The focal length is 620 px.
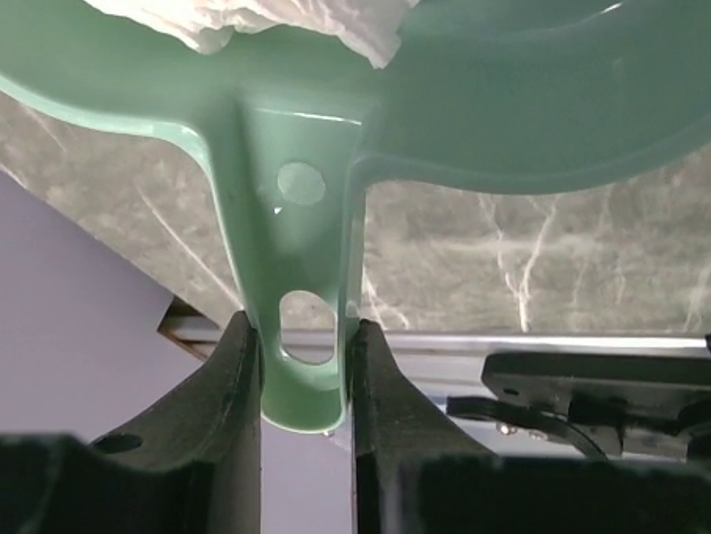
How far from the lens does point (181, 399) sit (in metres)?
0.09

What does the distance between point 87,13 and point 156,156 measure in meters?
0.09

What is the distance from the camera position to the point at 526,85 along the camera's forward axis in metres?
0.10

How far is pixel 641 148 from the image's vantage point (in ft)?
0.29

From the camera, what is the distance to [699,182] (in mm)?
133

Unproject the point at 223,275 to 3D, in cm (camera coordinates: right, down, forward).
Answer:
(-5.8, 0.4, 26.7)

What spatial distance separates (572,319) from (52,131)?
185 mm

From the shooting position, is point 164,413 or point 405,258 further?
point 405,258

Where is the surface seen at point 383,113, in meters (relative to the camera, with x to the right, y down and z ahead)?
(0.005, -0.026, 0.105)

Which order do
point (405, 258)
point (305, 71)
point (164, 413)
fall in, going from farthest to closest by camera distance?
point (405, 258), point (305, 71), point (164, 413)

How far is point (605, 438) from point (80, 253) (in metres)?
0.27

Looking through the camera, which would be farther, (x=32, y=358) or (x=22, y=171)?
(x=32, y=358)

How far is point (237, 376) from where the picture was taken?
4.02 inches

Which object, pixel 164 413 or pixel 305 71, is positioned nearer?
pixel 164 413

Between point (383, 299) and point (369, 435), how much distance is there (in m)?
0.16

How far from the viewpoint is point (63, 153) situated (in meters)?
0.22

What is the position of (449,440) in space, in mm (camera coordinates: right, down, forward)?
(12, 22, 77)

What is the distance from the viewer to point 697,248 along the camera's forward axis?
0.496 feet

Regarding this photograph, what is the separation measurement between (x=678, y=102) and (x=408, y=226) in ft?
0.34

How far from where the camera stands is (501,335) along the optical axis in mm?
229

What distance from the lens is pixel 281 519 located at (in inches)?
2.50

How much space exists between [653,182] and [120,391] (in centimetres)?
29.3

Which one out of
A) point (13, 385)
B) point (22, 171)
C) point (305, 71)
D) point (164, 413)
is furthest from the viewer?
point (13, 385)
